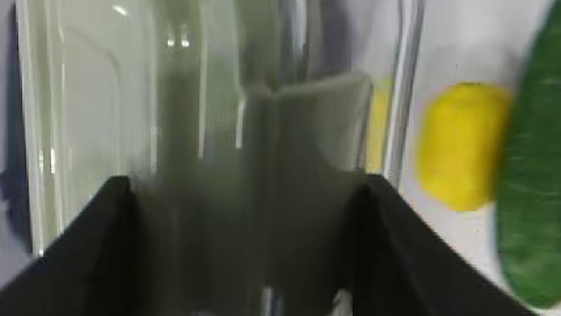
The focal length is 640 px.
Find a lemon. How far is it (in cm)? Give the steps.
Pixel: (458, 158)
Endpoints: (448, 204), (473, 84)
Size in pixels = √((473 - 448)² + (204 - 84)²) = 123 px
Actual size ≈ 6.3 cm
Depth = focal length · actual size / size in pixels = 640 · 6.3 / 123 = 32.8 cm
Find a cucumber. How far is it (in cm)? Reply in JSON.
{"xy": [556, 148], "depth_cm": 28.1}
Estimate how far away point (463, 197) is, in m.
0.321
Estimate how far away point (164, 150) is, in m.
0.093
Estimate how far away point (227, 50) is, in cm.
8.4
